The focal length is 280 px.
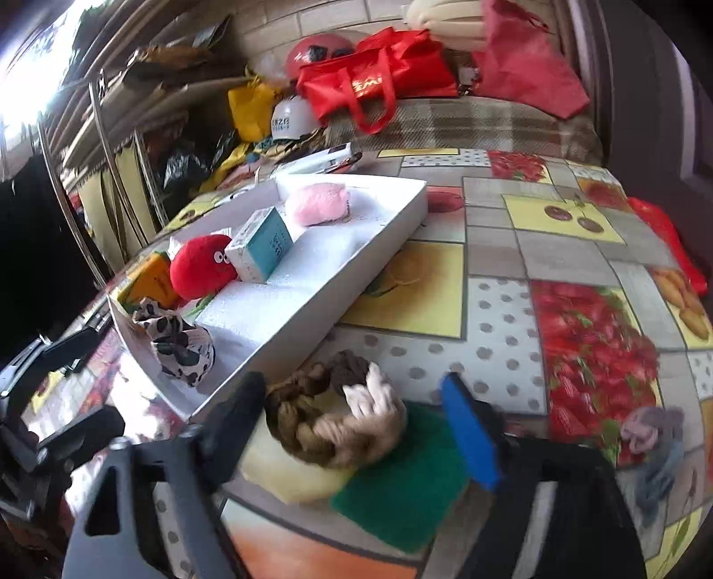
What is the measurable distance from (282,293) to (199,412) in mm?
110

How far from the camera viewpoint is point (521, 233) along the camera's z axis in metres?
0.243

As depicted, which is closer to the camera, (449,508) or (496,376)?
(449,508)

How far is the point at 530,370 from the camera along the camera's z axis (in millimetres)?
138

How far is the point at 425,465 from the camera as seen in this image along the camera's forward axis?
0.092 m

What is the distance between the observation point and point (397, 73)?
0.464 meters

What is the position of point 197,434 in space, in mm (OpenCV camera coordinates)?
(-46, 39, 65)

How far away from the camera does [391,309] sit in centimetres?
19.6

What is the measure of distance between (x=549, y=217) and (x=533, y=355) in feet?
0.700

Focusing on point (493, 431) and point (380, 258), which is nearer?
point (493, 431)

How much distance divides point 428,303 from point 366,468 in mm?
130

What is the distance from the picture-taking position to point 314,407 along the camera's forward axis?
0.346 feet

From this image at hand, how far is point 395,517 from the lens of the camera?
7.8 cm

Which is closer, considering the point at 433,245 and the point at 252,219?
the point at 252,219

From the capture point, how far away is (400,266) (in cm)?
23.4

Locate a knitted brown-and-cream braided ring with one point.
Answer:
(334,414)

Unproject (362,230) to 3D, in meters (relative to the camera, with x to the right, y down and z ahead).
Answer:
(0.009, -0.075, 0.282)

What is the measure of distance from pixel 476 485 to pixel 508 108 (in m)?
0.692
